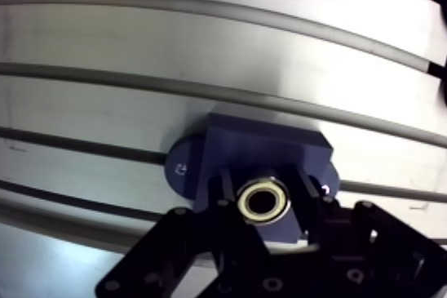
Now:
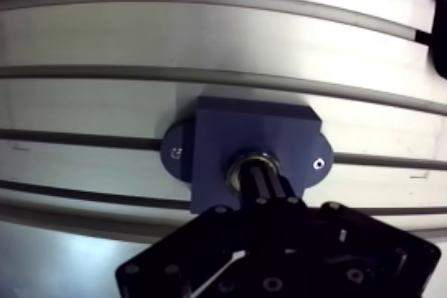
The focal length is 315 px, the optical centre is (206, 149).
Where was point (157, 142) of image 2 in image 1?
[161, 156]
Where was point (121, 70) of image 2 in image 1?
[130, 79]
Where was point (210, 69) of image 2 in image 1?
[222, 86]
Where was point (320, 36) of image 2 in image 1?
[337, 62]
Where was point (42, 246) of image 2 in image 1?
[31, 249]
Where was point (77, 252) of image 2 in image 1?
[65, 259]
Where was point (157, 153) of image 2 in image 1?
[162, 167]
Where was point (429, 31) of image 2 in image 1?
[443, 64]
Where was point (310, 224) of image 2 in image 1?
on the gripper
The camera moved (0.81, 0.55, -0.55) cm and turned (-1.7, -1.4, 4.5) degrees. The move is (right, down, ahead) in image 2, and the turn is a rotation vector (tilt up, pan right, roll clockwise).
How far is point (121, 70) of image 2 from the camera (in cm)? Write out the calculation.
Match in image 1: (130, 79)
Lens distortion: small
Corrected for the turn = (130, 79) rotated by (1.7, 1.4, -4.5) degrees = (132, 75)
Shift in x = 132 - 121 = 11 px
Pixels from centre = 132 - 206 = -74 px
Depth = (focal length * move right - pixels from centre * move ahead) / shift = (315 * 0.81 - (-74) * (-0.55)) / 11 = (255.15 - 40.7) / 11 = 214.45 / 11 = 19.5 cm
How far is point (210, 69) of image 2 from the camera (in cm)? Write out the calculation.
Match in image 1: (222, 86)
Lens distortion: small
Corrected for the turn = (222, 86) rotated by (1.7, 1.4, -4.5) degrees = (224, 75)
Shift in x = 224 - 210 = 14 px
Pixels from centre = 224 - 206 = 18 px
Depth = (focal length * move right - pixels from centre * move ahead) / shift = (315 * 0.81 - 18 * (-0.55)) / 14 = (255.15 - (-9.9)) / 14 = 265.05 / 14 = 18.9 cm
